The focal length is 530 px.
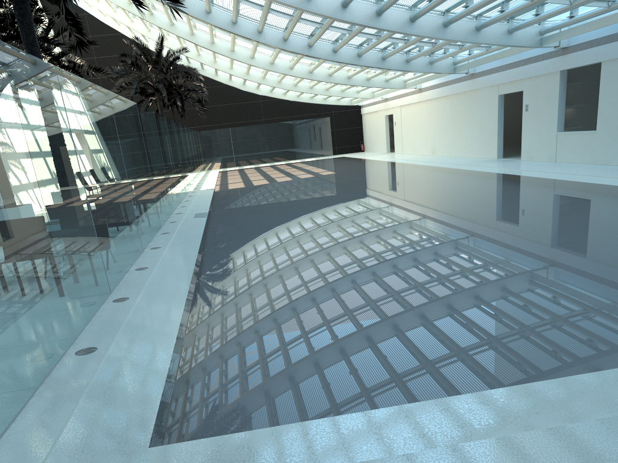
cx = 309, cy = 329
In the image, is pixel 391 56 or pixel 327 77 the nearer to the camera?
pixel 391 56

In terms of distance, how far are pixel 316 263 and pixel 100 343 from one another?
3.27m

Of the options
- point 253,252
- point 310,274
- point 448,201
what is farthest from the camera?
point 448,201

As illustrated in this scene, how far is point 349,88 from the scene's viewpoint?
30.2 m

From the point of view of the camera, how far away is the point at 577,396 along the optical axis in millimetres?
3212

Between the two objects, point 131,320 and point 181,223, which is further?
point 181,223

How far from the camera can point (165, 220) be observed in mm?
12808

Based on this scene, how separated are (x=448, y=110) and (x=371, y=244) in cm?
1874

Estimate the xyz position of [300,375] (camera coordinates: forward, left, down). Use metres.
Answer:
(3.94, 0.06, 0.35)

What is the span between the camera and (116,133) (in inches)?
340

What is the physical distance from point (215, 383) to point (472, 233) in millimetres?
5520

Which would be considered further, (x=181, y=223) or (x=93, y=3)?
(x=93, y=3)

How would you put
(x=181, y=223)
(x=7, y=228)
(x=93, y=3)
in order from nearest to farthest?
(x=7, y=228) → (x=181, y=223) → (x=93, y=3)

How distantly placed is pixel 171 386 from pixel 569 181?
1166 centimetres

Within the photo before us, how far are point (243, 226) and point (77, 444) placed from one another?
8375 millimetres

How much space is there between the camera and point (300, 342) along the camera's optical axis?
15.0ft

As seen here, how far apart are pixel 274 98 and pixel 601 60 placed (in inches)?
1070

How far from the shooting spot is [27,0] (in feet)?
27.5

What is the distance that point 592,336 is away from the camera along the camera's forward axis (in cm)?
404

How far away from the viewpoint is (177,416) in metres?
3.55

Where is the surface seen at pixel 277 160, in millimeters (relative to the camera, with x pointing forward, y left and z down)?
(37493, 2215, -12030)

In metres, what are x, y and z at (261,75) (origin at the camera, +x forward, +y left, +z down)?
(30.73, 2.77, -14.87)

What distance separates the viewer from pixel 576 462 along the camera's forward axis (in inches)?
101
